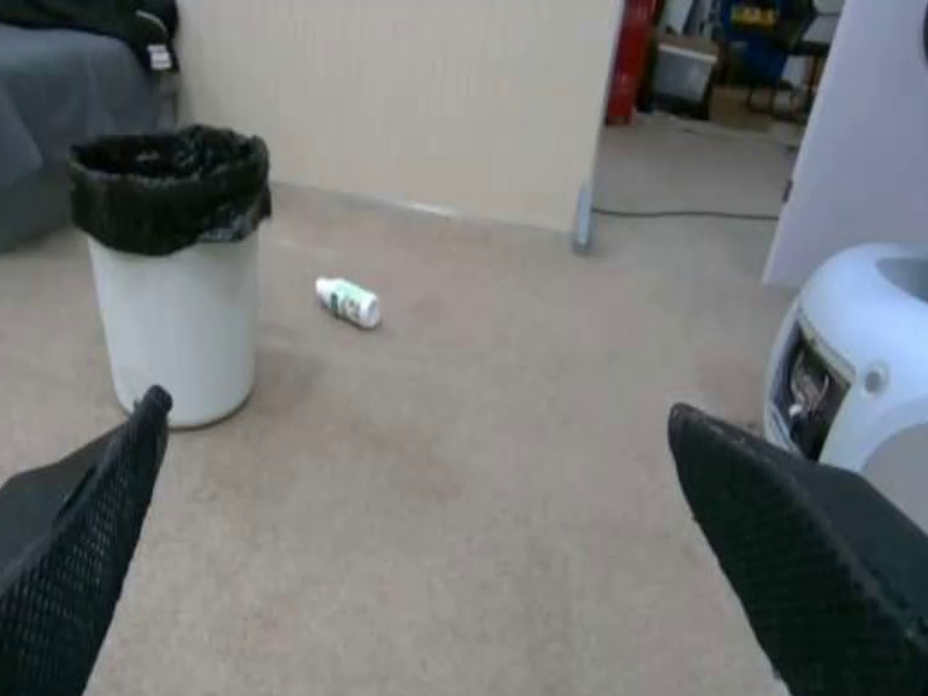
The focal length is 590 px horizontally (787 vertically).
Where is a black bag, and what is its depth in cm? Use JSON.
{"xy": [161, 194], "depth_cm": 64.9}
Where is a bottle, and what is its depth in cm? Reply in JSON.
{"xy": [350, 302], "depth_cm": 105.5}
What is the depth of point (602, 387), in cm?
97.2
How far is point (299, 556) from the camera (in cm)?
63.5
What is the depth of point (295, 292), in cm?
115.6
